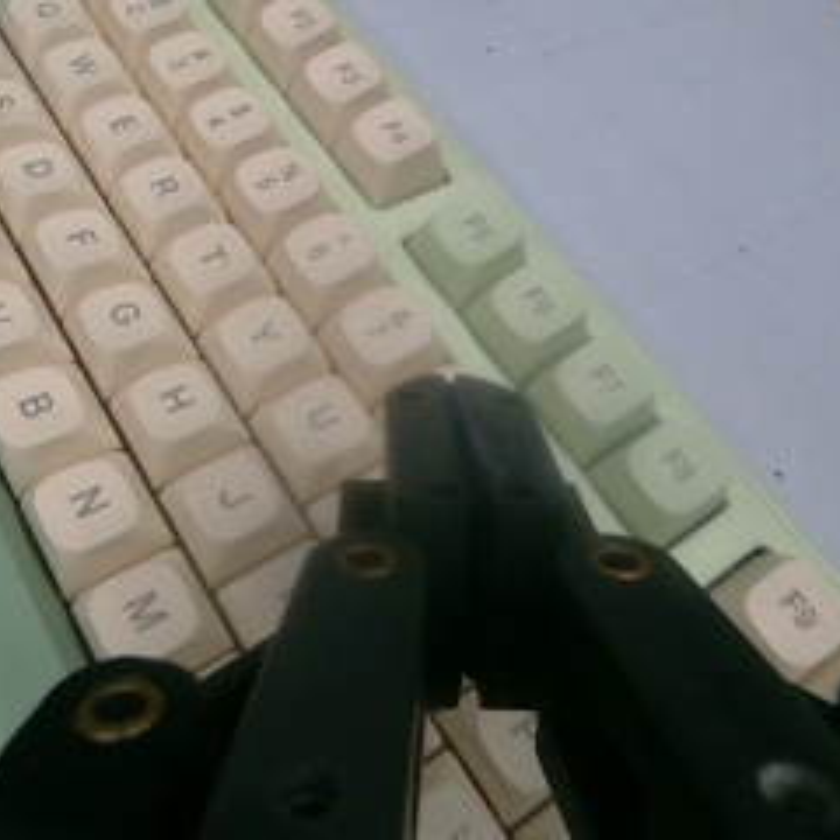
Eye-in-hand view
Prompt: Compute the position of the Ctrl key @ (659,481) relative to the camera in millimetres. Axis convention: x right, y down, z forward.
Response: 45, 10, 125

